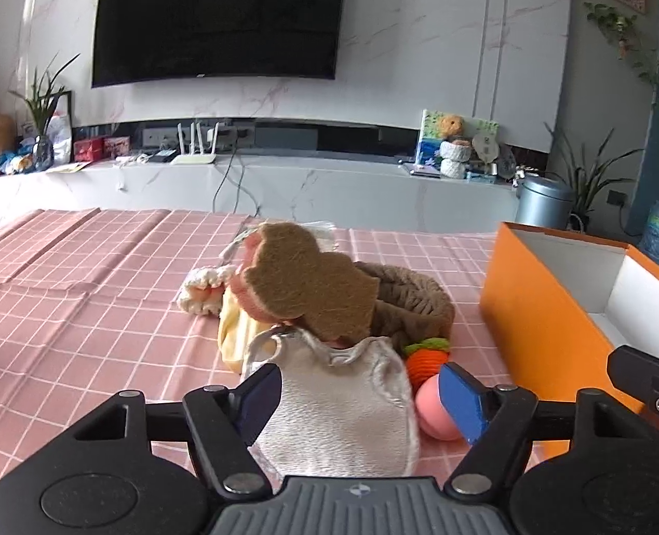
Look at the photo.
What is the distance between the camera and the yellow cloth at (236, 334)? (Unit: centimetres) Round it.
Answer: approximately 34cm
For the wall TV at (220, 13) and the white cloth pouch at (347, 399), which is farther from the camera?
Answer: the wall TV
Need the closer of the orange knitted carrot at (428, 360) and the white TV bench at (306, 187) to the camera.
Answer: the orange knitted carrot
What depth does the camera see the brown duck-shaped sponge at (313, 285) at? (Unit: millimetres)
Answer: approximately 291mm
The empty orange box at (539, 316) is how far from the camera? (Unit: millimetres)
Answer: approximately 294mm
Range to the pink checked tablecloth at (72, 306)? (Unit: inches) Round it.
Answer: approximately 15in
